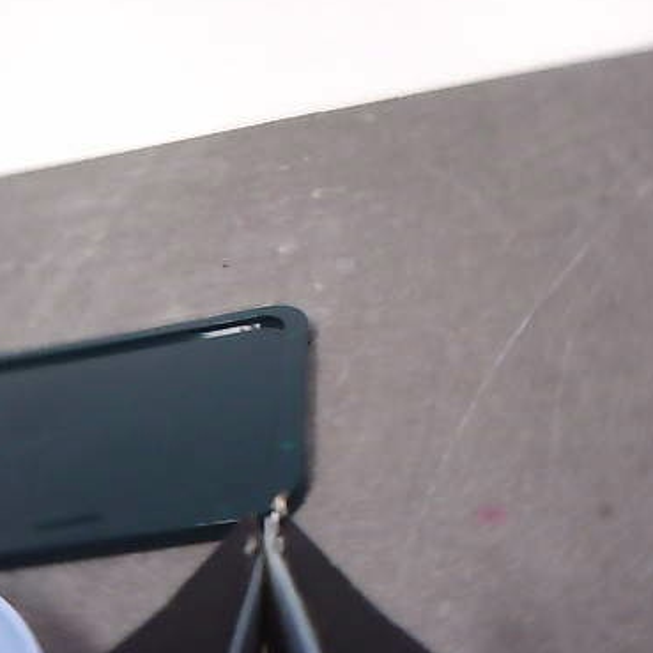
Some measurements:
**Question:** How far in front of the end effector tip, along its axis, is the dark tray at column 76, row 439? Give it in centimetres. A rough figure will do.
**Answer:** 23 cm.

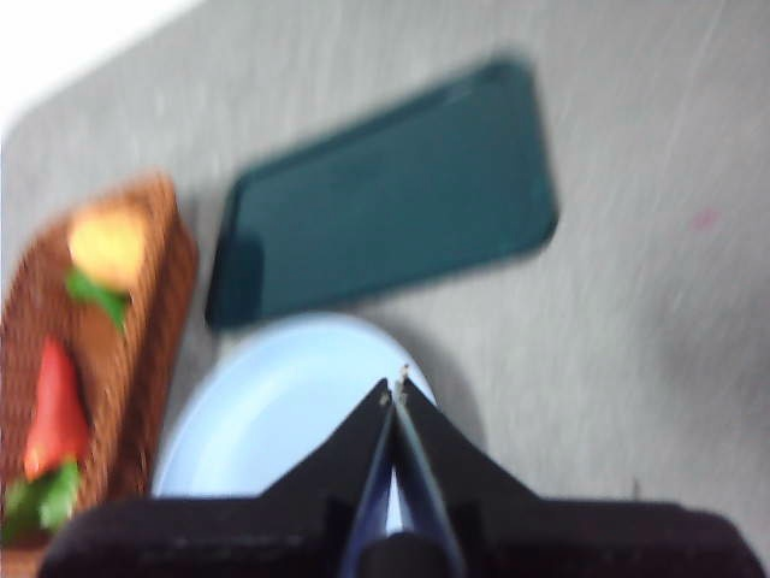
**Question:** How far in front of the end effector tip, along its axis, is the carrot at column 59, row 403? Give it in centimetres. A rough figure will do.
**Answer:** 26 cm.

